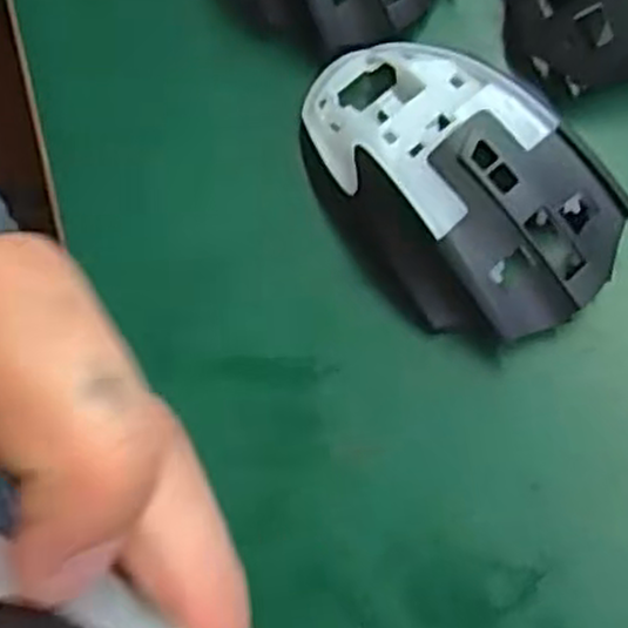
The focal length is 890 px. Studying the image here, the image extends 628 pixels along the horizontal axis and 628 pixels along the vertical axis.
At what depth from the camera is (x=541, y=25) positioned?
294 millimetres

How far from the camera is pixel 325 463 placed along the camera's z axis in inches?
11.10

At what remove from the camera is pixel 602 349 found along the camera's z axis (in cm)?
28.0

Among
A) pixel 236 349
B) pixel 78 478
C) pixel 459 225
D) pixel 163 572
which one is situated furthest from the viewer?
pixel 236 349

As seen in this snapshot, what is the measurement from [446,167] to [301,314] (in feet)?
0.23

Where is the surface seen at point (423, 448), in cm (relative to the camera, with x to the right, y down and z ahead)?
(3.4, 4.1, 28.0)

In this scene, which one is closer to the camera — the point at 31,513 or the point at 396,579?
the point at 31,513

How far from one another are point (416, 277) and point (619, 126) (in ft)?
0.29

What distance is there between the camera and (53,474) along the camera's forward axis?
5.01 inches

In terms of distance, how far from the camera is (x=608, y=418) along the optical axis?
0.27 meters

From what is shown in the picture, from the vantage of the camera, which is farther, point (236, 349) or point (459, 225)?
point (236, 349)

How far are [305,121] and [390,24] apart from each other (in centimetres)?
4.6

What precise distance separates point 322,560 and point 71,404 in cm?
16.4

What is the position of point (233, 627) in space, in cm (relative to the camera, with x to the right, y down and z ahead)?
(-1.4, 5.5, 16.6)

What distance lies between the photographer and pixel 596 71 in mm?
287

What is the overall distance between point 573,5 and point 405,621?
201 millimetres

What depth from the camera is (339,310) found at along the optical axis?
294 mm

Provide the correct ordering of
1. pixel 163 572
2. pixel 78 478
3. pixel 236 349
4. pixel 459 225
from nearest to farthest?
1. pixel 78 478
2. pixel 163 572
3. pixel 459 225
4. pixel 236 349

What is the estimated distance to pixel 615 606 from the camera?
0.860 ft

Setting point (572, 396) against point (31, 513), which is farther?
point (572, 396)

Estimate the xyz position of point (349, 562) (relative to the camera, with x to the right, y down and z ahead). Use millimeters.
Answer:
(11, 73, 274)

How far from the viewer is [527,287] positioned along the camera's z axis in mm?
271
